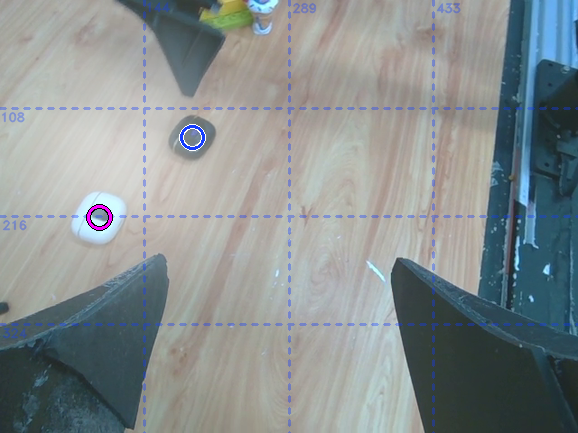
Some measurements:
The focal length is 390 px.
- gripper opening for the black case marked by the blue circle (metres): 0.045
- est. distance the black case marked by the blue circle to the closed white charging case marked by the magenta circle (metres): 0.133
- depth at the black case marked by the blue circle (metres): 0.442
